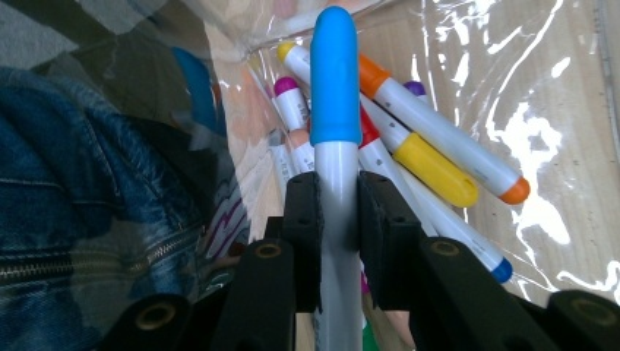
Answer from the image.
Now determine: the blue-capped marker at 334,95 or point 363,54, which is farther from the camera?
Point 363,54.
i need the depth for point 394,278
About 7.6 centimeters.
Tell me the depth offset from point 528,114 to point 91,165.
About 6.1 centimeters.
please estimate depth for point 579,34
About 17.3 centimeters.
What's the range from the camera to point 274,208?
About 20.4 centimeters.
